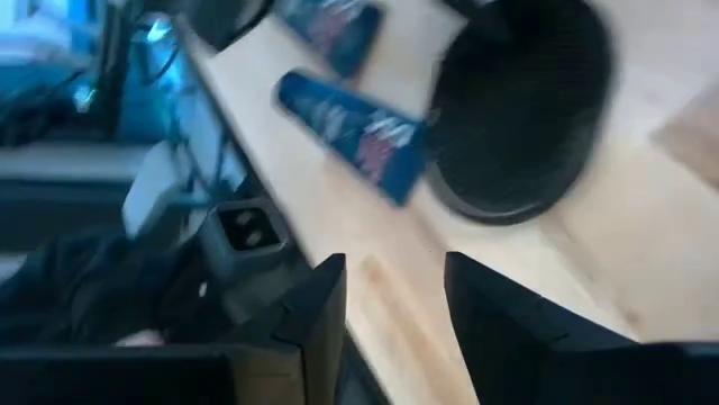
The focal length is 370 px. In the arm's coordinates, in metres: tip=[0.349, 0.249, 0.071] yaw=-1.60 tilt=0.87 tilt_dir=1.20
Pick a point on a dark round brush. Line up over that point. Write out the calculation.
Dark round brush: at (518, 101)
Spot straight below the gripper: (513, 234)
Error right in the image ≈ 0.000 m
Error up in the image ≈ 0.056 m
Image right, in the arm's axes = (cos(yaw), sin(yaw)) = (cos(-1.60), sin(-1.60)) = (-0.029, -1.000)
Image up, in the arm's axes = (-sin(yaw), cos(yaw)) = (1.000, -0.029)
Move = error right × image right + error up × image up = 0.000 × (-0.029, -1.000) + 0.056 × (1.000, -0.029) = (0.056, -0.002) m
New position = tip + move = (0.349, 0.249) + (0.056, -0.002) = (0.405, 0.247) m
Length of the move = √(0.056² + (-0.002)²) = 0.056 m
Lined up before the move (within 0.02 m)? 0.056 ≥ 0.02, so no
